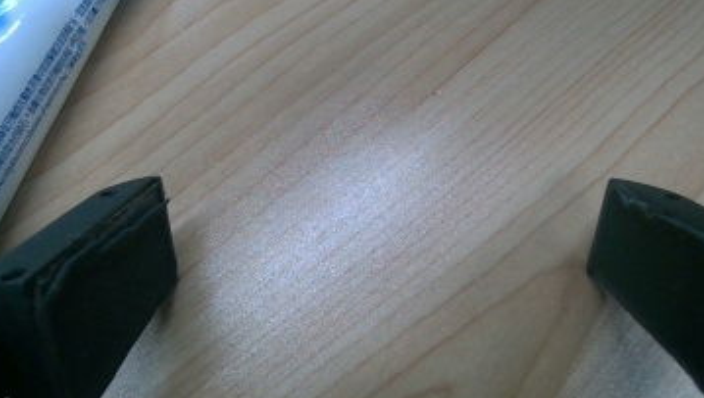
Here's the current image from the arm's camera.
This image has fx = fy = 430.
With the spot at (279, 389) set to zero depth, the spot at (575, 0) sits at 4.3 cm.
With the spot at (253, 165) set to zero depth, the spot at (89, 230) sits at -4.5 cm.
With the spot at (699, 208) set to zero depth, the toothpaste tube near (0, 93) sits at 2.4 cm.
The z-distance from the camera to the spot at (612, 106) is 11.6 cm.
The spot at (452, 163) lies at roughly 10.9 cm from the camera.
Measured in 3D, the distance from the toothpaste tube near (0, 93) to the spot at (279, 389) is 8.7 cm.
